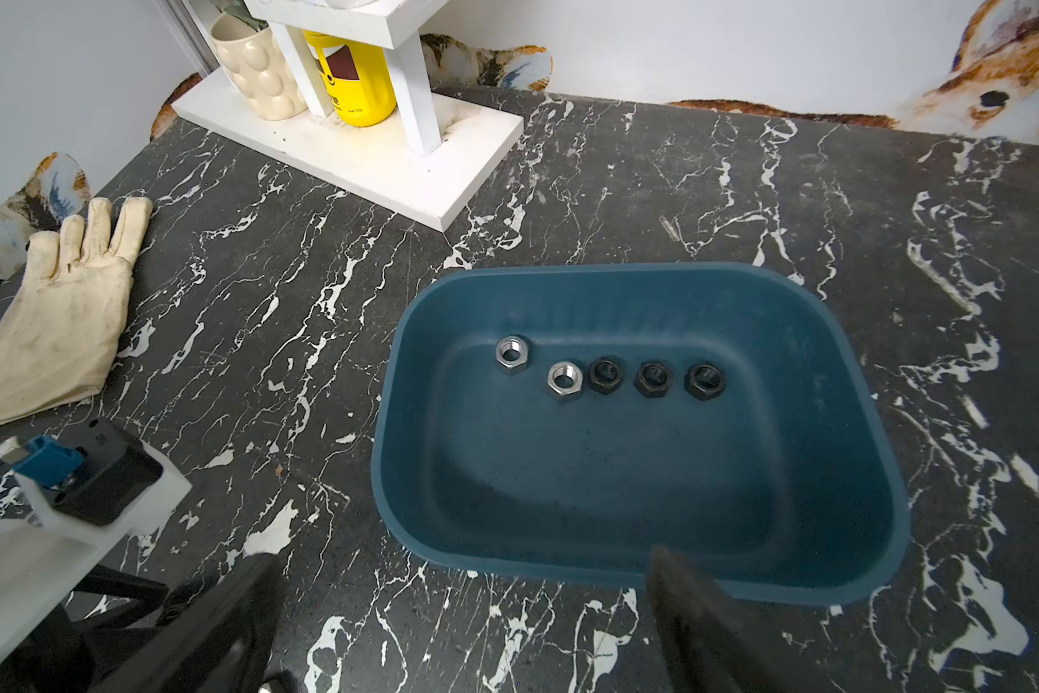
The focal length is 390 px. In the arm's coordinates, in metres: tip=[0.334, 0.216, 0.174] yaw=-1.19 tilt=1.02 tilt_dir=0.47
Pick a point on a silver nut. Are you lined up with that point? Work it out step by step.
Silver nut: at (566, 377)
Spot straight below the gripper: (509, 590)
Gap right in the picture: about 0.047 m
Gap up in the picture: about 0.123 m
Picture right, in the arm's axes = (cos(yaw), sin(yaw)) = (cos(-1.19), sin(-1.19)) = (0.372, -0.928)
Picture up, in the arm's axes = (-sin(yaw), cos(yaw)) = (0.928, 0.372)
Move = gap right * picture right + gap up * picture up = 0.047 * (0.372, -0.928) + 0.123 * (0.928, 0.372) = (0.132, 0.002) m
New position = tip + move = (0.334, 0.216) + (0.132, 0.002) = (0.466, 0.218) m
Length of the move = sqrt(0.132^2 + 0.002^2) = 0.132 m
Lined up (within 0.02 m)? 0.132 >= 0.02, so no
